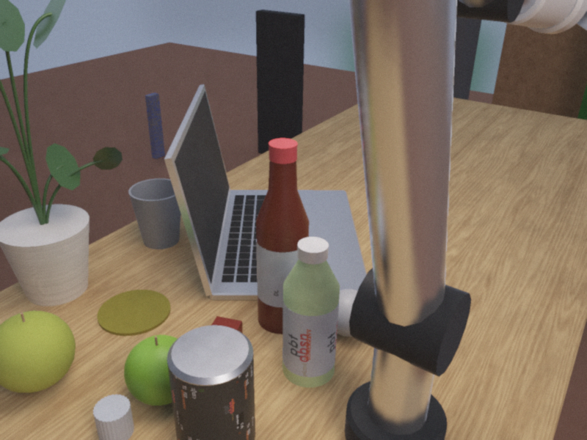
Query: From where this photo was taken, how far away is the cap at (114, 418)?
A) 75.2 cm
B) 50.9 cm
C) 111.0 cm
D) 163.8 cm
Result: B
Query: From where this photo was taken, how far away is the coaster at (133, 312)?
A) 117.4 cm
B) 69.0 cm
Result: B
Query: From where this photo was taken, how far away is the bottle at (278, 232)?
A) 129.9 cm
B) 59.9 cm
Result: B
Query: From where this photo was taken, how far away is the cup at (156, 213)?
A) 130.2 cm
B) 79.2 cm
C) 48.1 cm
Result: B
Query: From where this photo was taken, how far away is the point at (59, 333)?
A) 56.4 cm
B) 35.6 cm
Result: A
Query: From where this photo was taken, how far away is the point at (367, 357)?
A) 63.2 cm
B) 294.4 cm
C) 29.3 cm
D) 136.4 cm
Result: A
